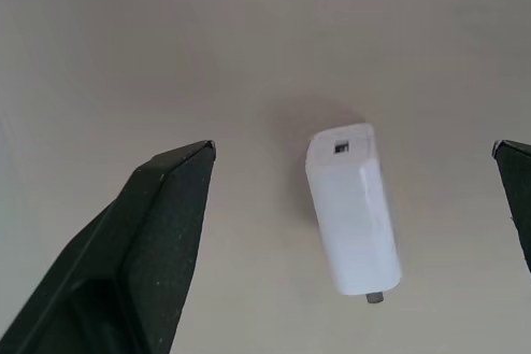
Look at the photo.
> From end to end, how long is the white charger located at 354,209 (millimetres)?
57 millimetres
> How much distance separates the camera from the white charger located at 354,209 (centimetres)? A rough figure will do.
13 centimetres
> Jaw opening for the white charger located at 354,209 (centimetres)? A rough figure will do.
2 centimetres
